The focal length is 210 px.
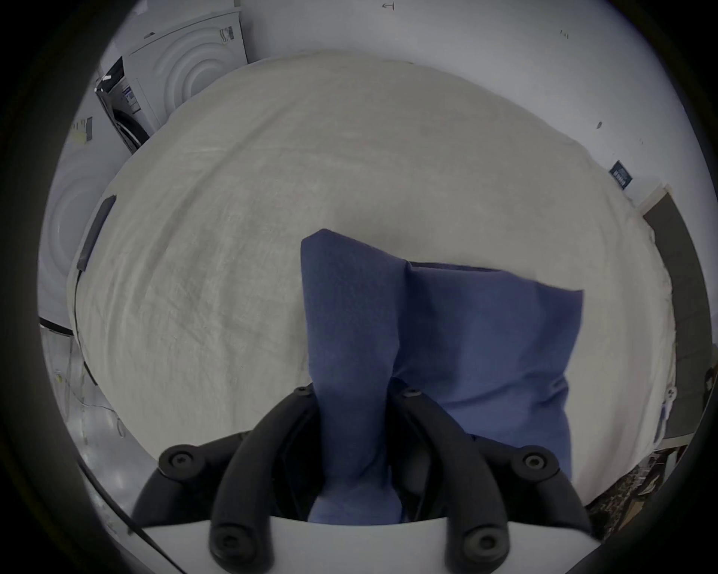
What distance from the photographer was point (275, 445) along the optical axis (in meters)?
0.053

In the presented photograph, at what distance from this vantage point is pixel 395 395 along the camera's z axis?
0.091m

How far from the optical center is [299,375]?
5.58 inches

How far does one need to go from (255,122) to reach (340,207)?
9.58 inches

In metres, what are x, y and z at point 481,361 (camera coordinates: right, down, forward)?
(0.096, 0.058, 0.143)

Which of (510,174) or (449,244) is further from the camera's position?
(510,174)

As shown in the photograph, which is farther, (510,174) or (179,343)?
(510,174)

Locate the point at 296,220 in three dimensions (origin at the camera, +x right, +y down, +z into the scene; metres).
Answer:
(-0.058, -0.061, 0.181)

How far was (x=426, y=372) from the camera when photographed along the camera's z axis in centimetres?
14.2

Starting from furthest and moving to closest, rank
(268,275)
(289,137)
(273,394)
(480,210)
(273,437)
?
(289,137) > (480,210) > (268,275) > (273,394) > (273,437)

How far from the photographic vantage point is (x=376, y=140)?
0.224m

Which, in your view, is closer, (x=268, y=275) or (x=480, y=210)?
(x=268, y=275)

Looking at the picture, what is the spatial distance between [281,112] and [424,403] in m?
0.402

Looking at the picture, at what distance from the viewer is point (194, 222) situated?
0.586ft

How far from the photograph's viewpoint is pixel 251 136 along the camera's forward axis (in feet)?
0.739

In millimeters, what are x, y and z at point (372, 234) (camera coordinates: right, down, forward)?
(11, -46, 179)

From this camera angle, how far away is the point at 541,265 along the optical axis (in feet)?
0.589

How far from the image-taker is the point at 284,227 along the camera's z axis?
0.587 feet

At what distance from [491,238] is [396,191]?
0.356 ft

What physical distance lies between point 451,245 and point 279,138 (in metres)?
0.251

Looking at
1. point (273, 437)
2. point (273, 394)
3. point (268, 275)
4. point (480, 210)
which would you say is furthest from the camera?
point (480, 210)

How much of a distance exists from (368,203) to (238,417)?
21.8cm

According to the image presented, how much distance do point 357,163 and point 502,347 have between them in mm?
229
